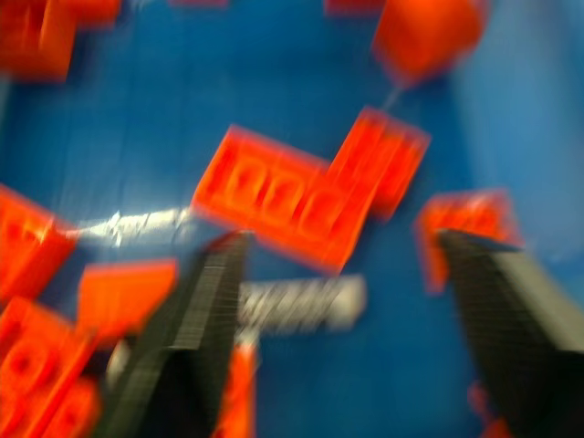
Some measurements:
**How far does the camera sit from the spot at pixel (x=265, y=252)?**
14.5 centimeters.

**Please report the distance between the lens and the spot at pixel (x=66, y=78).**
The depth is 17.9 centimeters.

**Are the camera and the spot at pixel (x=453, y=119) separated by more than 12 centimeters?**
Yes.

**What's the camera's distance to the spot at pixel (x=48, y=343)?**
Roughly 11.9 centimeters.

